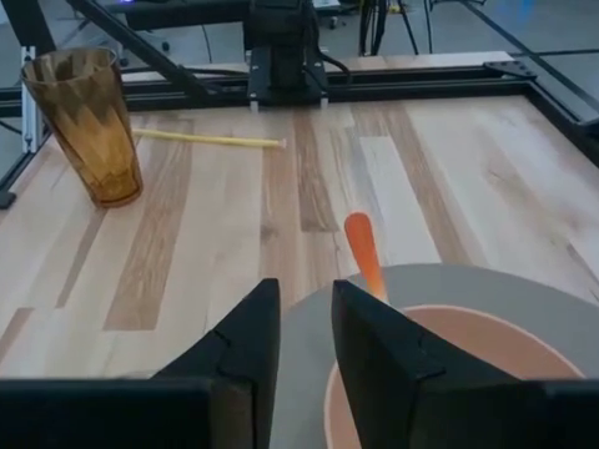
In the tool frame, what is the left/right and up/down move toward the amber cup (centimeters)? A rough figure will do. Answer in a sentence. I'd say 19 centimeters left and 1 centimeter up.
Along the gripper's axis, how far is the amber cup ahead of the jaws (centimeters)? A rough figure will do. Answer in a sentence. I'd say 31 centimeters.
